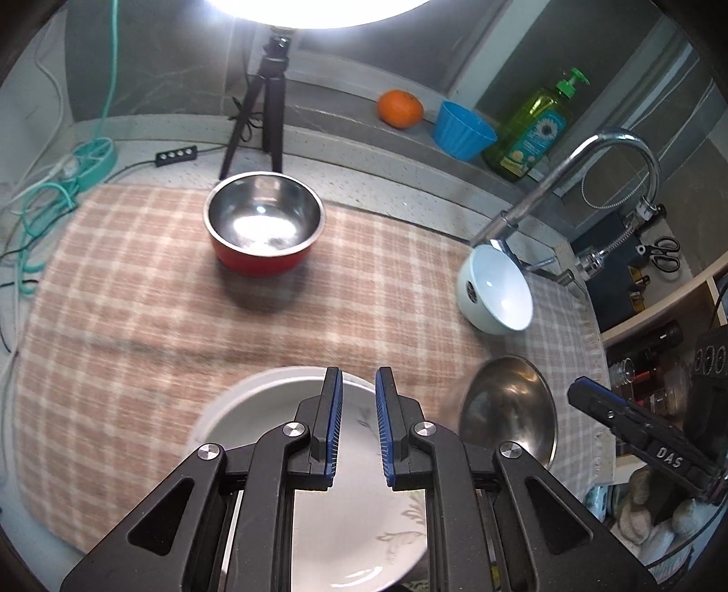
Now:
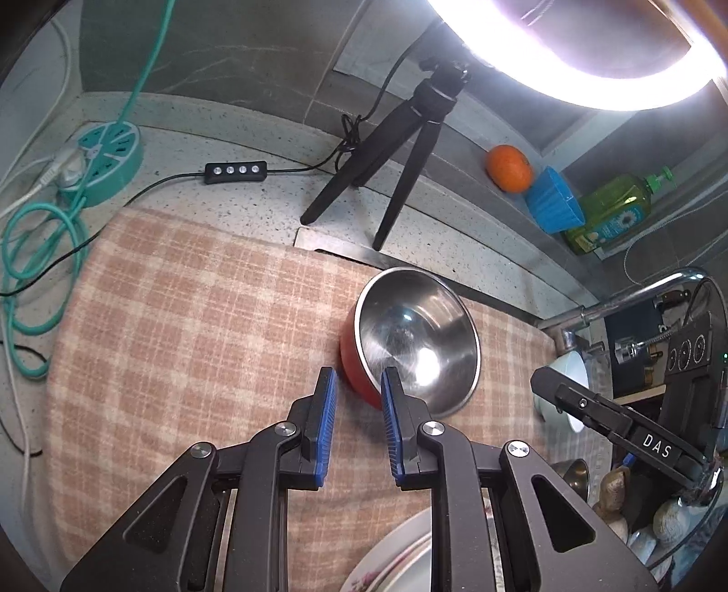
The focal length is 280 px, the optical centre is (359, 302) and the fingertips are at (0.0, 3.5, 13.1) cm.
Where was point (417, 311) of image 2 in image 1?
[264, 202]
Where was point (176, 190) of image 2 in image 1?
[137, 174]
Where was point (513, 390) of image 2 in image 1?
[420, 289]
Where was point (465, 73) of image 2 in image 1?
[283, 40]
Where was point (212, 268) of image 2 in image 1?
[148, 205]
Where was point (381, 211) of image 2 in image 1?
[288, 165]
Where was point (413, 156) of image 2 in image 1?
[272, 107]
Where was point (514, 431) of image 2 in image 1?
[426, 330]
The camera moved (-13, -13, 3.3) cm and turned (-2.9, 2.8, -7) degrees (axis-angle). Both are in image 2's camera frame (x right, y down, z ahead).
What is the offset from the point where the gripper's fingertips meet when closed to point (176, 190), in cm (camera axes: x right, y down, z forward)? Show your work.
Match in image 1: (137, 174)
Lens distortion: too large to triangulate
Depth by eye ≈ 22.8 cm
Right of the camera ≈ -18.9 cm
Down from the camera ≈ -11.6 cm
From the fingertips = (right, down, depth) - fingertips = (-18.9, -11.6, 22.8) - (0.0, 3.5, 13.1) = (-18.9, -15.1, 9.7) cm
Between the fingers? no
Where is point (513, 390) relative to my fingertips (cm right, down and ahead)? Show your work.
Match in image 1: (420, 289)
Lens distortion: too large to triangulate
Depth by eye ≈ 29.2 cm
Right of the camera ≈ 18.8 cm
Down from the camera ≈ 10.8 cm
From the fingertips = (right, down, depth) - fingertips = (18.8, 10.8, 29.2) - (0.0, 3.5, 13.1) = (18.8, 7.3, 16.1) cm
Between the fingers? no
